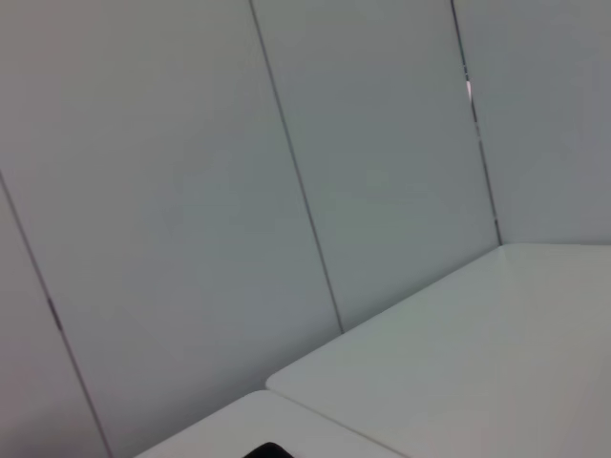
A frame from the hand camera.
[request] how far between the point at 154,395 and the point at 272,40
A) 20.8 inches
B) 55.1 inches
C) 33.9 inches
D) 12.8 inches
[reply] A)
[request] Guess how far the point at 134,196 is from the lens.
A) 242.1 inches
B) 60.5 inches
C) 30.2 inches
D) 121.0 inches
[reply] C)
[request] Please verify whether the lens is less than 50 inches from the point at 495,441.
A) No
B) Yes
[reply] B)
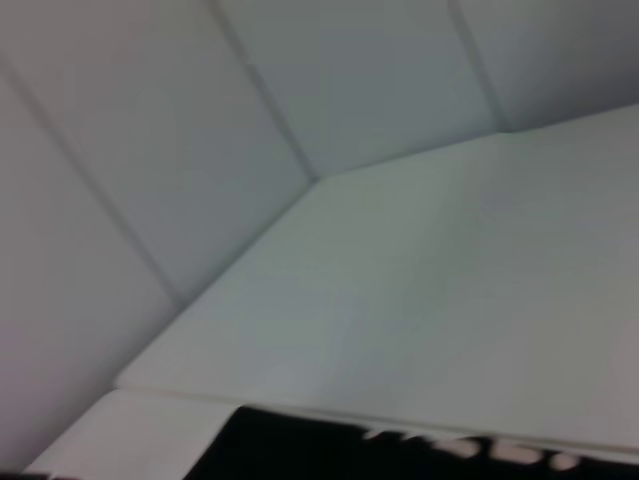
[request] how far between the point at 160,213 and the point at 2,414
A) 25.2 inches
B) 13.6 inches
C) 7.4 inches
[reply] B)
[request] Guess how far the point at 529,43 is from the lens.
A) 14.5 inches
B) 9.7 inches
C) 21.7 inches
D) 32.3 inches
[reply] D)
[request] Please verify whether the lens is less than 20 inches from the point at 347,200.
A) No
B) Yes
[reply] A)
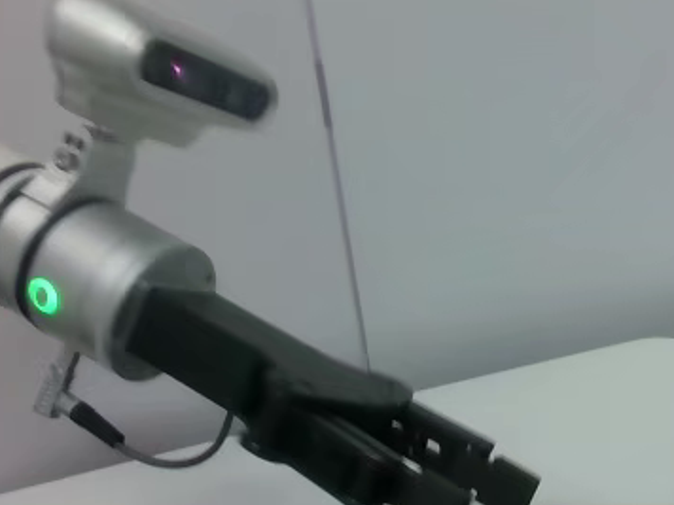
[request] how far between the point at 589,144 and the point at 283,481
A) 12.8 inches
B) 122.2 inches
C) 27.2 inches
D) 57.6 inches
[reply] A)
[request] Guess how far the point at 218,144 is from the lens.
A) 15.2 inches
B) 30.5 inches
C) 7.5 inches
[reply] B)
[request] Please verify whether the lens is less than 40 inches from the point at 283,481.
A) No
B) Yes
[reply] B)
